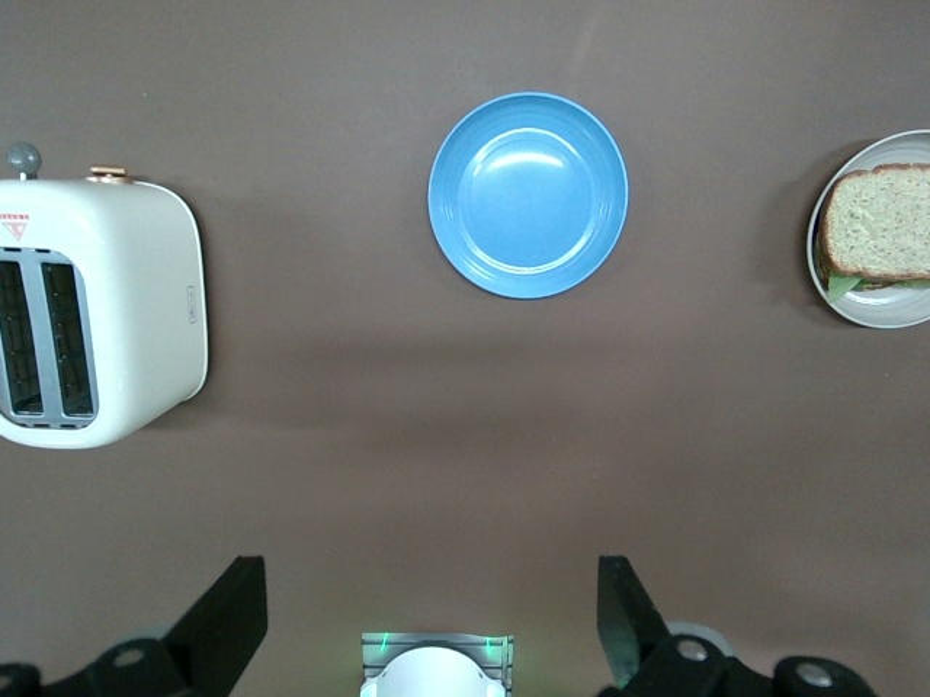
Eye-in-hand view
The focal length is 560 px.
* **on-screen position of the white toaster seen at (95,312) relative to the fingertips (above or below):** above
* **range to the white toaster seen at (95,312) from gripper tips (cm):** 41.5
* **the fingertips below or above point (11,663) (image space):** above
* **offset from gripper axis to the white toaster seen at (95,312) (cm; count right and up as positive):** -29.0, 7.1
